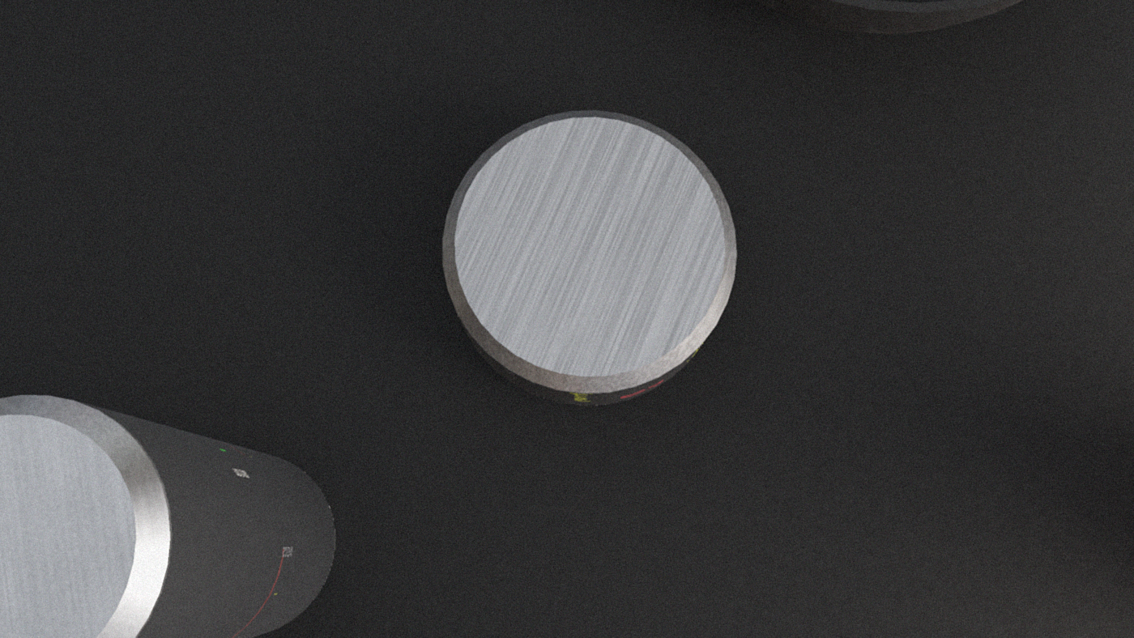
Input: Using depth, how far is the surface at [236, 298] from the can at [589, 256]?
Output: ~11.7 cm
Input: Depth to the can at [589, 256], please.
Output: ~27.9 cm
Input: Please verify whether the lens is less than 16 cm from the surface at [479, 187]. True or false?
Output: false
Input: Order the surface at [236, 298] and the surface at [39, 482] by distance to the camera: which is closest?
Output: the surface at [39, 482]
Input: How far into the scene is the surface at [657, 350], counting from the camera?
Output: ~27.3 cm
